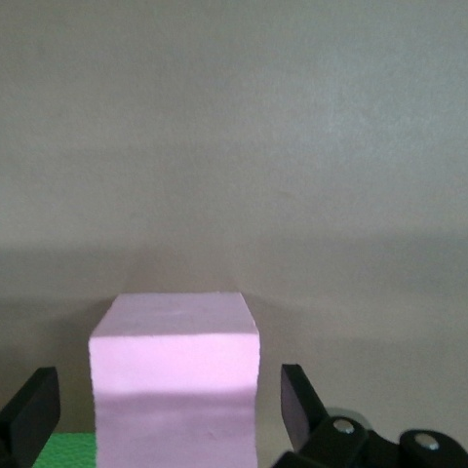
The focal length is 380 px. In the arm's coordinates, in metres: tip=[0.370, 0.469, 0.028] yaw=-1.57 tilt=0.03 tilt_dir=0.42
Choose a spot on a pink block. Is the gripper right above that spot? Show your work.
Pink block: pixel (174, 385)
Going straight down, the gripper lands at: (170, 372)
Error right in the picture ≈ 0.004 m
Error up in the picture ≈ 0.011 m (measured parallel to the ground, though from here the point appears below the landing spot)
Picture right, in the arm's axes = (cos(yaw), sin(yaw)) = (cos(-1.57), sin(-1.57)) = (0.001, -1.000)
Picture up, in the arm's axes = (-sin(yaw), cos(yaw)) = (1.000, 0.001)
Move = error right * picture right + error up * picture up = 0.004 * (0.001, -1.000) + 0.011 * (1.000, 0.001) = (0.011, -0.004) m
Target = tip + move = (0.370, 0.469) + (0.011, -0.004) = (0.381, 0.465) m
Length of the move = sqrt(0.011^2 + (-0.004)^2) = 0.012 m
Lined up (within 0.02 m)? 0.012 < 0.02, so yes
